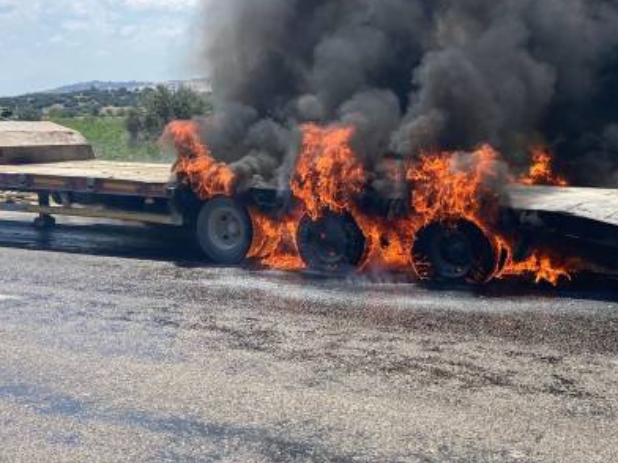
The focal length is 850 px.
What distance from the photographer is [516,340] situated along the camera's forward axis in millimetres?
7717

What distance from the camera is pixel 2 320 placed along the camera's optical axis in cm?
890

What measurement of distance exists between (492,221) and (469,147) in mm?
1803

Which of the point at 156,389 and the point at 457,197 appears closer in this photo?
the point at 156,389

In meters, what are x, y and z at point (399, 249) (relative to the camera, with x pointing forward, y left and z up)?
(11.15, -1.19, -0.24)

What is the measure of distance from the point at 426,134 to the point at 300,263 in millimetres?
2496

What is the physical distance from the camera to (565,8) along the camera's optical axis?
1377cm

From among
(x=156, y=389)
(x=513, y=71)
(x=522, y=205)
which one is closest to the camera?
(x=156, y=389)

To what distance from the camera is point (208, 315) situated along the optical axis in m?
9.02

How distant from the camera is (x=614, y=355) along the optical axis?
23.5ft

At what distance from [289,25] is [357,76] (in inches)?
84.5

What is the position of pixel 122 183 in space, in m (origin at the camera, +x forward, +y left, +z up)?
(13.09, 2.82, 0.73)

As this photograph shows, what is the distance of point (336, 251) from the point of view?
1144cm

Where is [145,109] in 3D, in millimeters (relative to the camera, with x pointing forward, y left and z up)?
(29302, 5542, 4168)

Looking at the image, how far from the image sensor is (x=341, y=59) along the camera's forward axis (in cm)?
1275

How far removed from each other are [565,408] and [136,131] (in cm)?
2786

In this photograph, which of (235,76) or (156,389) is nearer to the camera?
(156,389)

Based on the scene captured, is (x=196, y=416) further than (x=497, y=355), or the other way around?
(x=497, y=355)

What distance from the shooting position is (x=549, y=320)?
8.43 m

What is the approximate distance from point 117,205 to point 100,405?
787cm

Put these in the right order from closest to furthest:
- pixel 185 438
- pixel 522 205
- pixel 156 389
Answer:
pixel 185 438
pixel 156 389
pixel 522 205

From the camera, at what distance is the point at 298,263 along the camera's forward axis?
1190 cm

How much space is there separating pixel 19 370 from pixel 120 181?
6.24 meters
